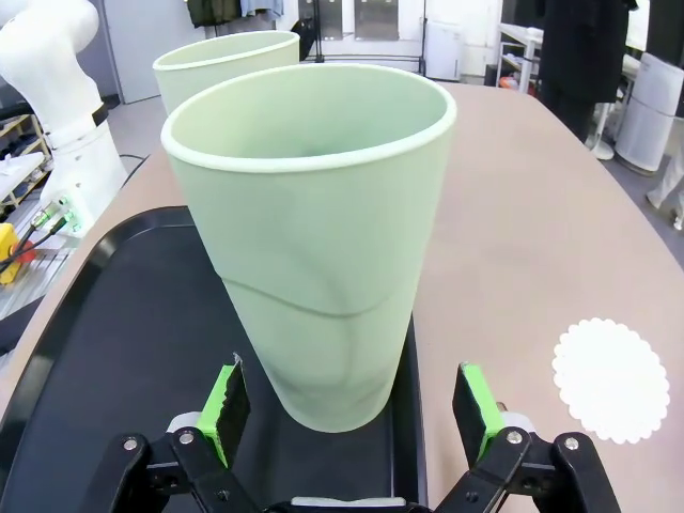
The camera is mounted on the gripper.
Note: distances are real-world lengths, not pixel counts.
What's the straight distance from pixel (x=402, y=208) over to pixel (x=253, y=374)?
=> 16.2 centimeters
How far off is the coaster seen at (x=611, y=378) from whoever took this picture?
=> 20.3 centimeters
Is it the case that pixel (x=402, y=208) lies farther from the camera than pixel (x=253, y=374)? (yes/no)
=> No
Range to pixel (x=71, y=133)?
=> 45.7 centimeters
Estimate depth: pixel (x=386, y=219).
=> 9.0 centimeters
how far away is pixel (x=245, y=300) from the camera in this shot
=> 11.7 centimeters
From where this photo was taken, how far away is pixel (x=506, y=143)?
=> 43.7 centimeters
What is the true 3D distance from pixel (x=245, y=300) to pixel (x=506, y=143)?
=> 42.8 centimeters
